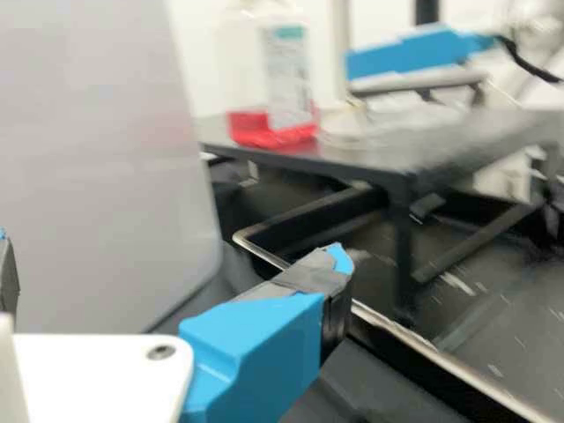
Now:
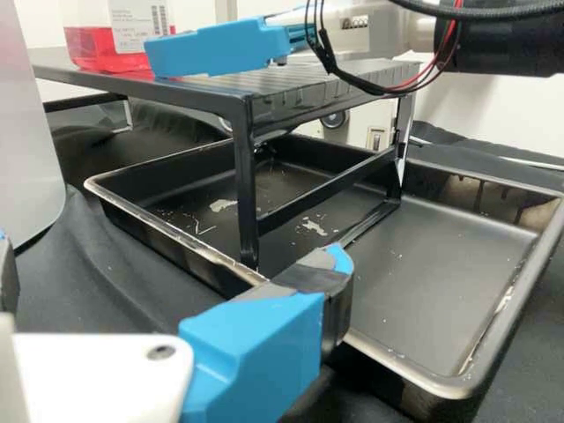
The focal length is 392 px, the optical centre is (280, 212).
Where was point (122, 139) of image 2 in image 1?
[251, 192]
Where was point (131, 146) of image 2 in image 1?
[259, 198]
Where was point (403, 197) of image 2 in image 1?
[553, 247]
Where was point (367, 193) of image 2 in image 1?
[509, 242]
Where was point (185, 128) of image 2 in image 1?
[305, 178]
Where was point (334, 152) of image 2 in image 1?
[465, 198]
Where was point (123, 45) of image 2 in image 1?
[277, 123]
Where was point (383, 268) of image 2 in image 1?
[545, 330]
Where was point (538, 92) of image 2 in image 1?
out of view
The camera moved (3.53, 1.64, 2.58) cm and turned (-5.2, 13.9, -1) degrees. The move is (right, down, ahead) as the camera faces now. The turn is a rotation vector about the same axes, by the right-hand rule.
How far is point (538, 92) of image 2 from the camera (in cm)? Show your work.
In image 1: out of view, so can't triangulate
Depth: about 59.8 cm
